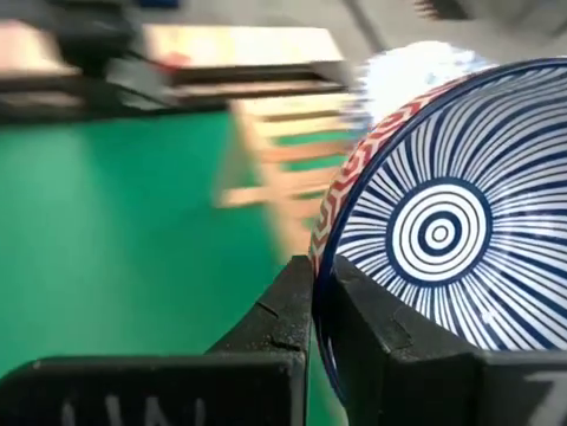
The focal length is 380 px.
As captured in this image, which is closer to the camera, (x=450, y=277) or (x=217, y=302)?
(x=450, y=277)

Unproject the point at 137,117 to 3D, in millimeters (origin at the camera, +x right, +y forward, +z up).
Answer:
(-199, 528, 130)

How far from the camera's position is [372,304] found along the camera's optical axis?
76mm

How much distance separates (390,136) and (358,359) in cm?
5.4

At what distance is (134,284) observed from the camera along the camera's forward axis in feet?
1.359

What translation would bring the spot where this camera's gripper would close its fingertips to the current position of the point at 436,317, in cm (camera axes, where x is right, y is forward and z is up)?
(4.7, 3.9, -2.2)

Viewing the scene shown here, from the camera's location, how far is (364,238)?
0.137m

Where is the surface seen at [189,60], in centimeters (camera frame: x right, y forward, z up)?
(-14.1, 58.0, 22.9)

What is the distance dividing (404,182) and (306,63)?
554mm

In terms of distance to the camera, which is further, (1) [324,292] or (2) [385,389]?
(1) [324,292]

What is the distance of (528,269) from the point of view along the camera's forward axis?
0.147 metres

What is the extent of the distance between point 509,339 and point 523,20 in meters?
3.210

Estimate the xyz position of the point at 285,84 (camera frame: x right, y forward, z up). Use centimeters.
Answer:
(0.3, 60.9, 20.3)

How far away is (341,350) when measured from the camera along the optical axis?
8.6cm

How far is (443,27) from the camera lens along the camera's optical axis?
7.642ft

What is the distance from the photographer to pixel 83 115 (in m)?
0.500

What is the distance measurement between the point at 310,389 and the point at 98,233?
288 millimetres

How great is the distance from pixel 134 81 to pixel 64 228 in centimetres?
19.5

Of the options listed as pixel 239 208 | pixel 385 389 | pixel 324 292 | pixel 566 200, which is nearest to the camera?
pixel 385 389

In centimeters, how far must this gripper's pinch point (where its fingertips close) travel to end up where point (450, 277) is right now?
6.8

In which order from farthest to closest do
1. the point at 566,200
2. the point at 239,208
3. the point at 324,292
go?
the point at 239,208 > the point at 566,200 > the point at 324,292

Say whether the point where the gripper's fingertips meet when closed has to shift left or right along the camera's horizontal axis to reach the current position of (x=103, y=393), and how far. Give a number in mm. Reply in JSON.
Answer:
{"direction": "left", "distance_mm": 29}

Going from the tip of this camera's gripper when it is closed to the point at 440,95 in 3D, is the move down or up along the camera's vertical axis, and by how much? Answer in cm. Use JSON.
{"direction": "up", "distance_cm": 4.9}

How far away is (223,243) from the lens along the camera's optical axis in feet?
1.517

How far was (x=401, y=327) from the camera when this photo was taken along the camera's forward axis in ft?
0.219

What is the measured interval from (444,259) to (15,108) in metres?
0.523

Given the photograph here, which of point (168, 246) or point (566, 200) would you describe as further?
point (168, 246)
